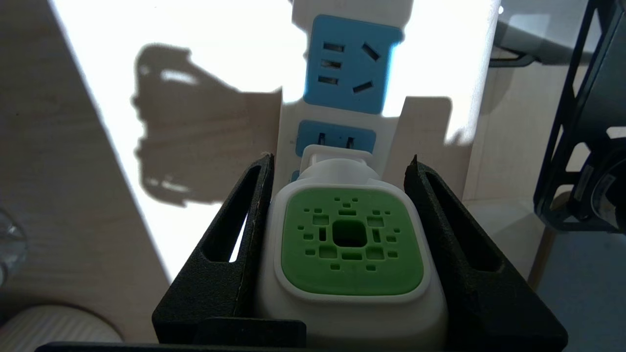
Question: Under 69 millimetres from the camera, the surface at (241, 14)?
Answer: no

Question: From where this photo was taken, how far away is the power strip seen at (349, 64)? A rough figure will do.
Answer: 125 millimetres

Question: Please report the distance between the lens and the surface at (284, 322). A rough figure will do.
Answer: 63 millimetres

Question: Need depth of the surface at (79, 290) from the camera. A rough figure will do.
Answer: 239 millimetres

